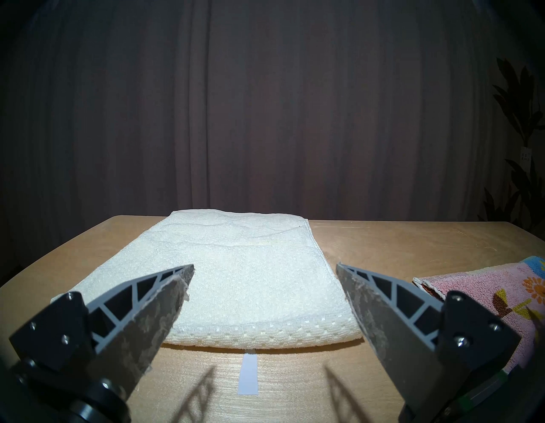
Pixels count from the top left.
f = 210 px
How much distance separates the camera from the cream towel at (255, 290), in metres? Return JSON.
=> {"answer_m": 0.225}
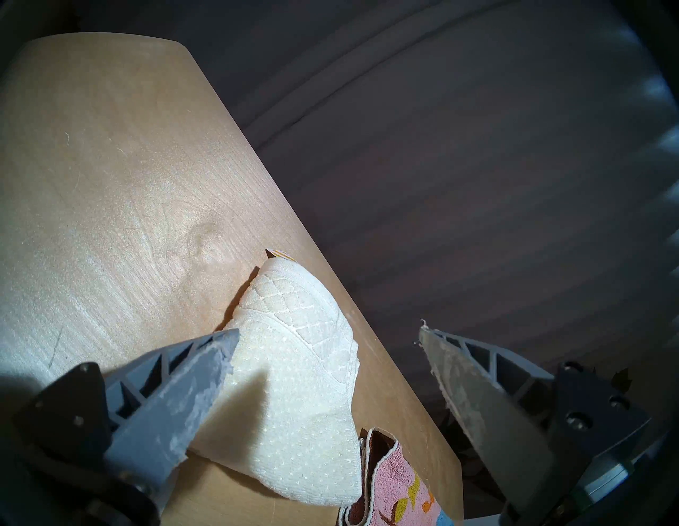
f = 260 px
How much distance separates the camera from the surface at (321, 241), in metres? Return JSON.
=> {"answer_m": 1.022}
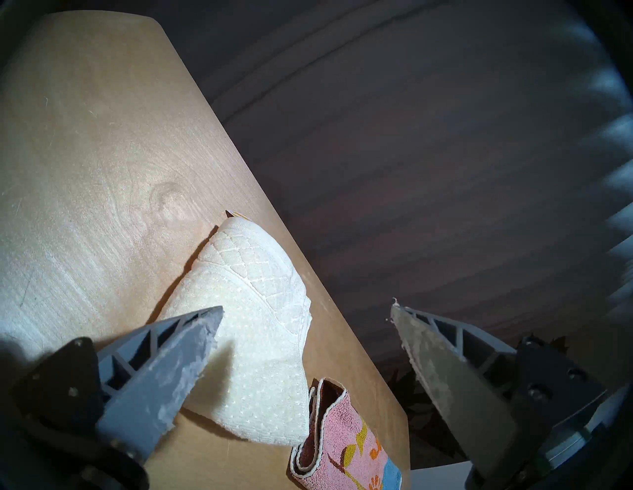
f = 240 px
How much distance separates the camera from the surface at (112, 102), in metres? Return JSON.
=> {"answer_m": 0.192}
